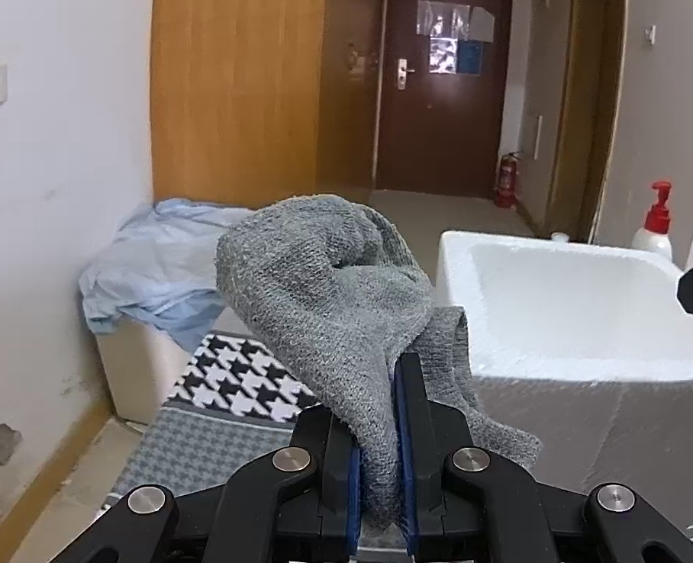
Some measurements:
> Can you estimate how far the grey sock at [330, 295] is from the surface at [131, 477]? Use meters. No need to be exact.
Around 0.29 meters, point to point.
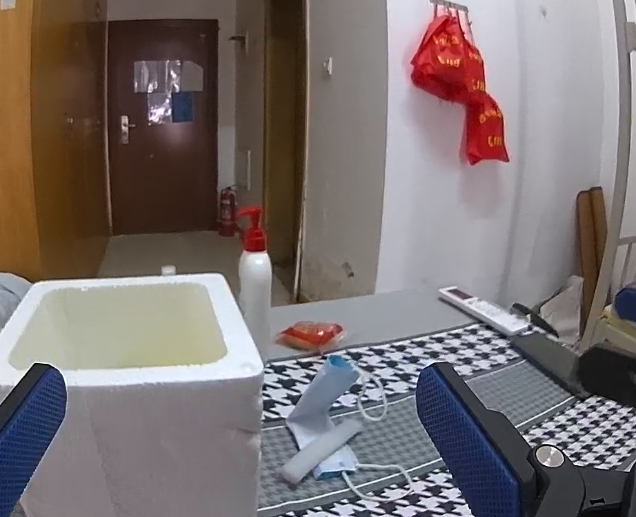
> Can you estimate how far the surface at [147, 308] is from the foam box at [127, 404]? Use meters. No need to be exact.
Around 0.16 meters, point to point.
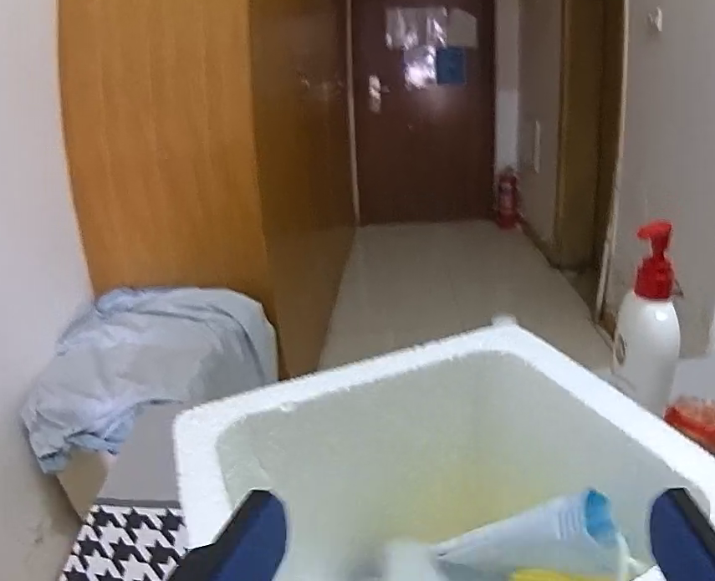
> Can you estimate how far the surface at [283, 81] is from the foam box at [328, 410]? Use meters. No need to be exact.
Around 1.56 meters, point to point.
